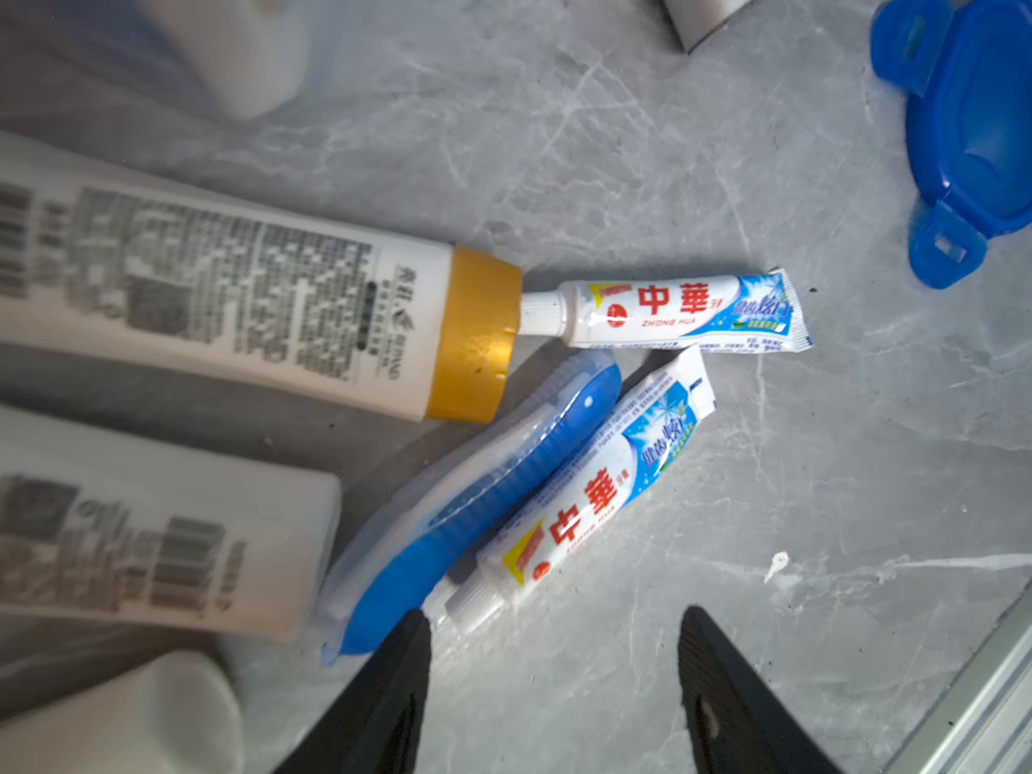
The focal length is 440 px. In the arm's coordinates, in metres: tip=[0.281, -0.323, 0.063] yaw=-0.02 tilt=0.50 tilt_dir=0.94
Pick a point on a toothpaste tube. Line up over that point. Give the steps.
Toothpaste tube: pixel (589, 500)
Where the gripper would land: (527, 571)
Offset right in the image ≈ 0.020 m
Offset up in the image ≈ 0.016 m
Image right, in the arm's axes = (cos(yaw), sin(yaw)) = (cos(-0.02), sin(-0.02)) = (1.000, -0.020)
Image up, in the arm's axes = (-sin(yaw), cos(yaw)) = (0.020, 1.000)
Move = offset right * image right + offset up * image up = 0.020 * (1.000, -0.020) + 0.016 * (0.020, 1.000) = (0.020, 0.016) m
Target = tip + move = (0.281, -0.323) + (0.020, 0.016) = (0.301, -0.307) m
Length of the move = sqrt(0.020^2 + 0.016^2) = 0.026 m
Lined up before the move (within 0.02 m)? 0.026 >= 0.02, so no
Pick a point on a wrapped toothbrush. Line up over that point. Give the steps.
Wrapped toothbrush: pixel (487, 500)
Where the gripper would land: (527, 571)
Offset right in the image ≈ -0.010 m
Offset up in the image ≈ 0.019 m
Image right, in the arm's axes = (cos(yaw), sin(yaw)) = (cos(-0.02), sin(-0.02)) = (1.000, -0.020)
Image up, in the arm's axes = (-sin(yaw), cos(yaw)) = (0.020, 1.000)
Move = offset right * image right + offset up * image up = -0.010 * (1.000, -0.020) + 0.019 * (0.020, 1.000) = (-0.010, 0.019) m
Target = tip + move = (0.281, -0.323) + (-0.010, 0.019) = (0.271, -0.304) m
Length of the move = sqrt((-0.010)^2 + 0.019^2) = 0.021 m
Lined up before the move (within 0.02 m)? 0.021 >= 0.02, so no
